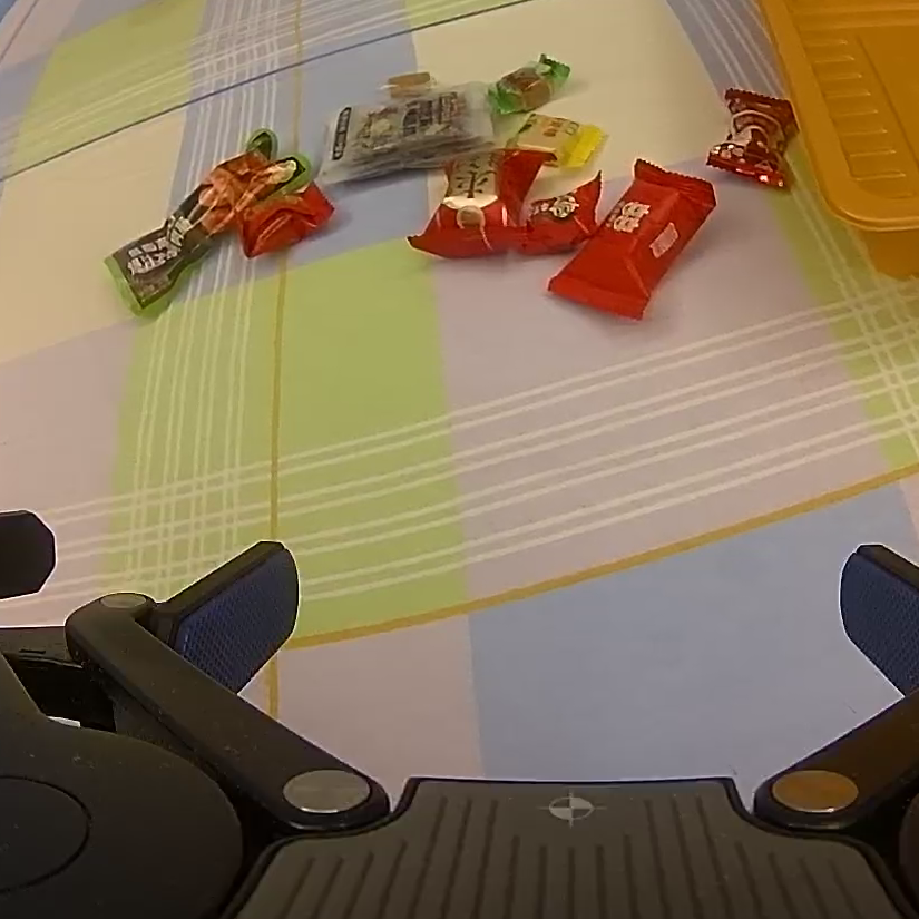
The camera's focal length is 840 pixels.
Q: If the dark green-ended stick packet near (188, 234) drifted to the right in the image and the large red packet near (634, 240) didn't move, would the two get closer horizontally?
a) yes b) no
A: a) yes
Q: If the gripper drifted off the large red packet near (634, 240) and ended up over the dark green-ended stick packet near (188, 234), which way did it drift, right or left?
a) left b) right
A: a) left
